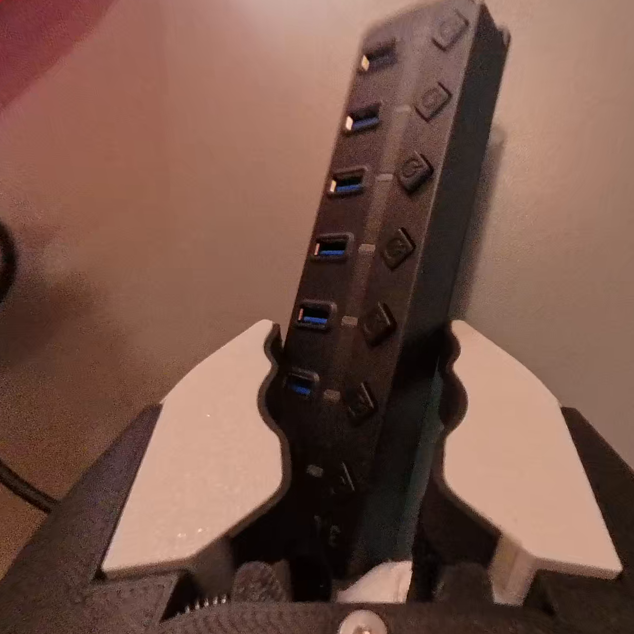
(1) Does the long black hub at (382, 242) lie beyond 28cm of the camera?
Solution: No
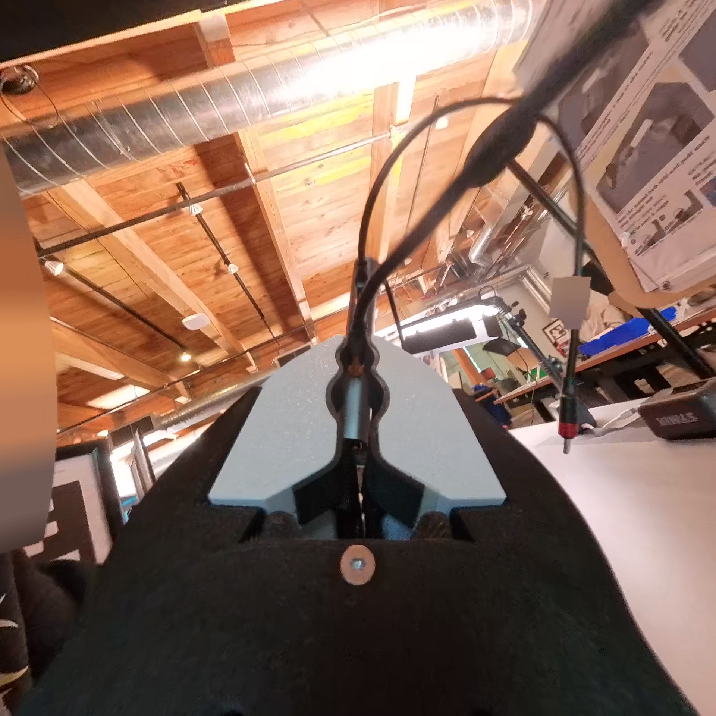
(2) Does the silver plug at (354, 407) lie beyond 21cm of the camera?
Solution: No
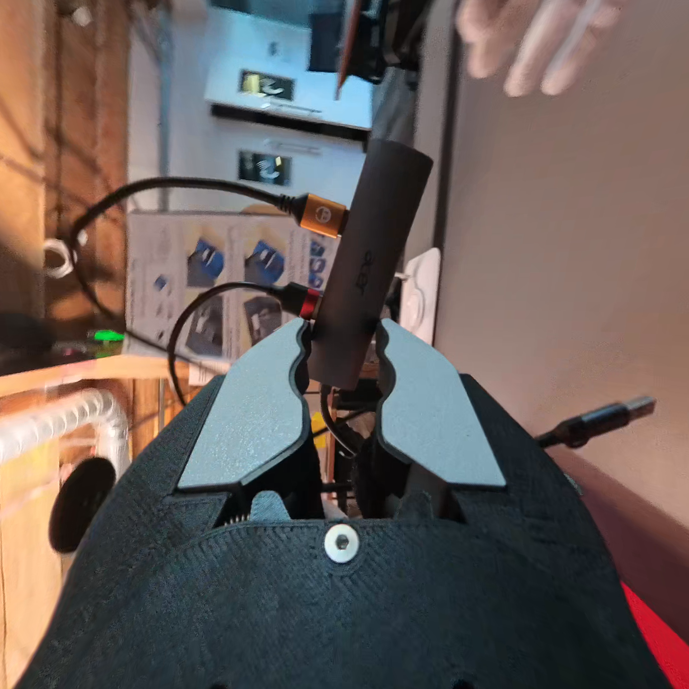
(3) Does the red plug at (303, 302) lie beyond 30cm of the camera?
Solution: No
